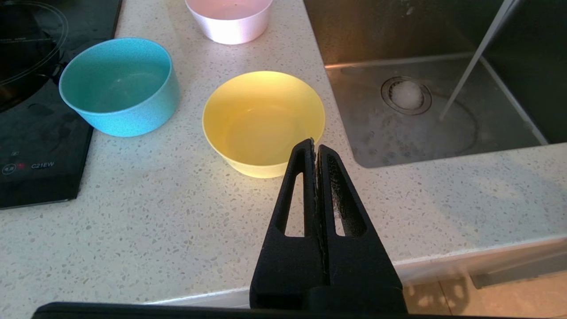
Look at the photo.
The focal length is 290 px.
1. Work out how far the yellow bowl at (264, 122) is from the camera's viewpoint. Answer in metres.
0.331 m
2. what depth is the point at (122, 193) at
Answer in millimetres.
291 mm
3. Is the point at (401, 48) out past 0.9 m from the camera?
no
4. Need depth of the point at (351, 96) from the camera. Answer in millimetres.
625 mm
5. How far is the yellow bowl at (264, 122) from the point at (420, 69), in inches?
19.9 in
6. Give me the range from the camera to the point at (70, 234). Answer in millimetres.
269 mm
